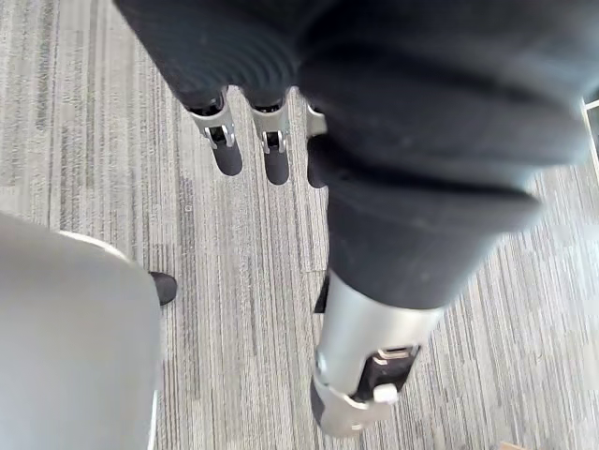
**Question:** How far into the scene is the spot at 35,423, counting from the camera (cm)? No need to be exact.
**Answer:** It's 10 cm away.

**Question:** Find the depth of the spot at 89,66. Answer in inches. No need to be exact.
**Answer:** I'd estimate 21 in.

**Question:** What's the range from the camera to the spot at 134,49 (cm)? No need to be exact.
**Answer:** Maybe 57 cm.

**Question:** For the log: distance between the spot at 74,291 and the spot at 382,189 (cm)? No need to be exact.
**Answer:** Looks like 15 cm.

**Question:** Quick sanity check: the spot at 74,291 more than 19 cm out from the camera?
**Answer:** no

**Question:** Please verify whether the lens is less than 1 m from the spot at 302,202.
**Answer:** yes

